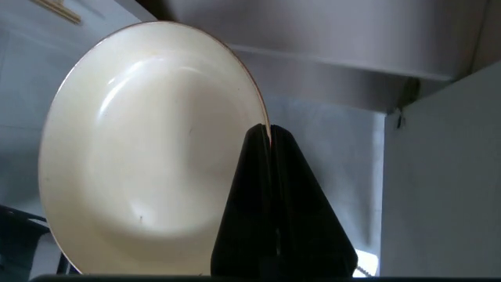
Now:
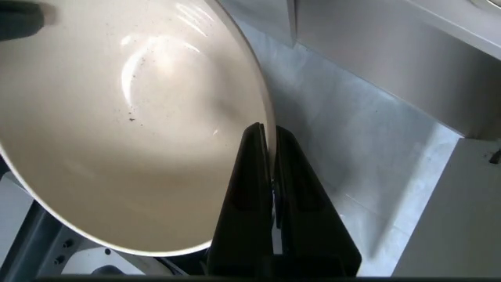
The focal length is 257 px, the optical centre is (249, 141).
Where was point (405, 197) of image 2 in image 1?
[375, 180]
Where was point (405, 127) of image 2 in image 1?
[350, 123]
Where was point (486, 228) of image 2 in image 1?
[406, 179]
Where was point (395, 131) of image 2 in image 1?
[344, 129]
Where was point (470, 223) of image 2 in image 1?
[400, 180]
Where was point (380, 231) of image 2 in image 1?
[367, 218]
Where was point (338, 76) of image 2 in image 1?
[285, 100]
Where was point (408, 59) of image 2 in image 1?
[322, 73]
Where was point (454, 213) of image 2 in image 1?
[395, 178]
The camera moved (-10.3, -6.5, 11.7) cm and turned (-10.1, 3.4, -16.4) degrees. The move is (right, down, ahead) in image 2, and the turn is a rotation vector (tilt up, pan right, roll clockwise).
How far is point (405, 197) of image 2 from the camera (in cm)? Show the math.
Match in image 1: (375, 180)
Lens distortion: small
Without the rotation = (375, 180) rotated by (10.1, -3.4, 16.4) degrees = (345, 165)
Disparity in x = 345 − 405 = -60 px
Pixels from centre = 345 − 249 = 96 px
Depth = (focal length × move right − pixels from centre × move ahead) ÷ disparity = (257 × (-10.3) − 96 × 11.7) ÷ (-60) = (-2647.1 − 1123.2) ÷ (-60) = -3770.3 ÷ (-60) = 62.8 cm
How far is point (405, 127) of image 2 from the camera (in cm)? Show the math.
Match in image 1: (350, 123)
Lens distortion: small
Without the rotation = (350, 123) rotated by (10.1, -3.4, 16.4) degrees = (342, 105)
Disparity in x = 342 − 405 = -63 px
Pixels from centre = 342 − 249 = 93 px
Depth = (focal length × move right − pixels from centre × move ahead) ÷ disparity = (257 × (-10.3) − 93 × 11.7) ÷ (-63) = (-2647.1 − 1088.1) ÷ (-63) = -3735.2 ÷ (-63) = 59.3 cm
